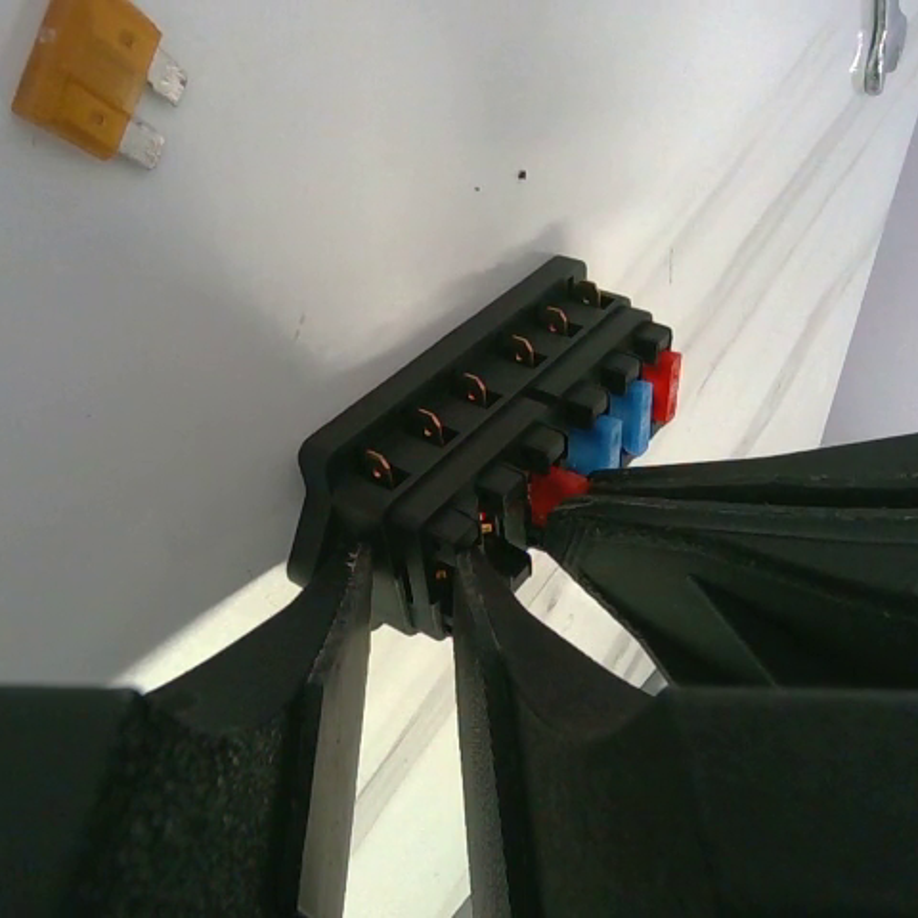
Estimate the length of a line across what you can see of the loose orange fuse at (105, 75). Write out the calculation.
True span ~ 1.9 cm
Opposite edges: (31, 49), (177, 101)
Span in the image = sqrt((177 - 31)**2 + (101 - 49)**2) = 155 px
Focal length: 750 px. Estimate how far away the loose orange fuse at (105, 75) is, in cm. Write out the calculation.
Distance from the camera = focal length * true span / span in the image = 750 * 1.9 / 155 = 9.2 cm
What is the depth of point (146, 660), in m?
0.13
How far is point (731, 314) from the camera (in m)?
0.31
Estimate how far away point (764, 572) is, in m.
0.11
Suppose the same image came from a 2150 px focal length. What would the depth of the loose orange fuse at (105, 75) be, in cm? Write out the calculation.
Distance from the camera = focal length * true span / span in the image = 2150 * 1.9 / 155 = 26.4 cm
